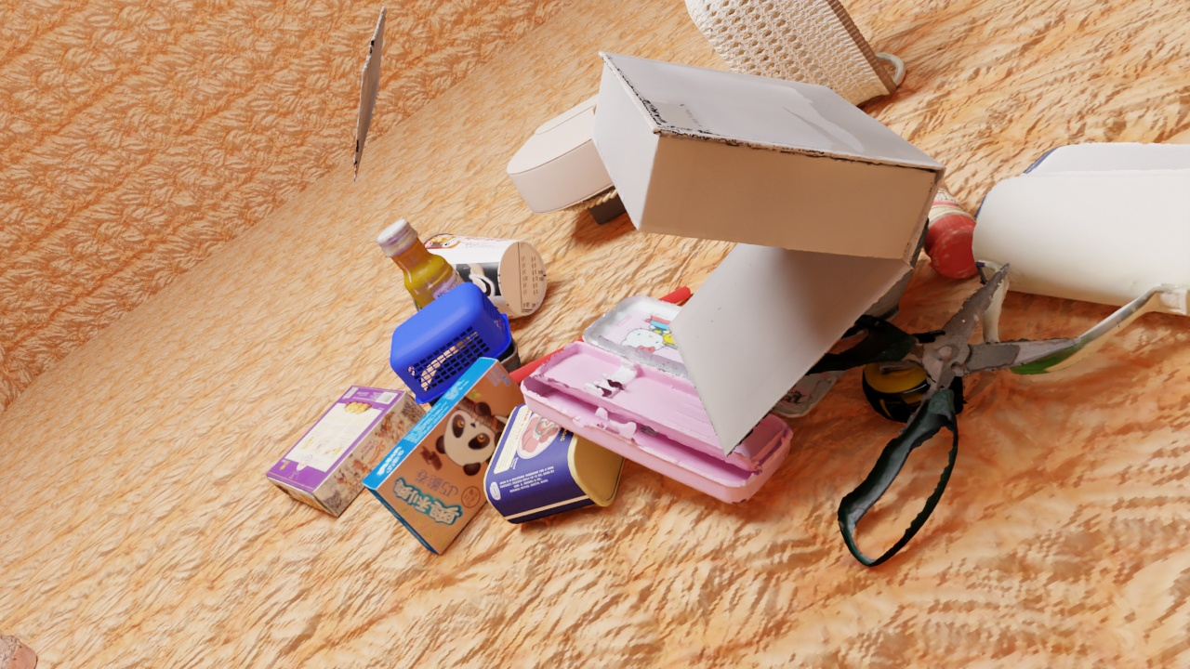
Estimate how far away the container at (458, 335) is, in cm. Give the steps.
Edge pixels: (397, 374), (498, 309)
Physical size ≈ 11.8 cm
Size in the image = √((498 - 397)² + (374 - 309)²) = 120 px
Focal length ≈ 850 px
Depth = focal length · physical size / size in the image = 850 · 11.8 / 120 = 83.6 cm
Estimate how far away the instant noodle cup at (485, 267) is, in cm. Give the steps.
Edge pixels: (437, 233), (532, 314)
Physical size ≈ 14.6 cm
Size in the image = √((532 - 437)² + (314 - 233)²) = 125 px
Depth = focal length · physical size / size in the image = 850 · 14.6 / 125 = 99.3 cm
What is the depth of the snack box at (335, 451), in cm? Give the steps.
Edge pixels: (395, 389), (301, 501)
Physical size ≈ 16.3 cm
Size in the image = √((395 - 301)² + (501 - 389)²) = 146 px
Depth = focal length · physical size / size in the image = 850 · 16.3 / 146 = 94.9 cm
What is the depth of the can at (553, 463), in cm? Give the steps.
Edge pixels: (498, 443), (611, 503)
Physical size ≈ 10.3 cm
Size in the image = √((611 - 498)² + (503 - 443)²) = 128 px
Depth = focal length · physical size / size in the image = 850 · 10.3 / 128 = 68.4 cm
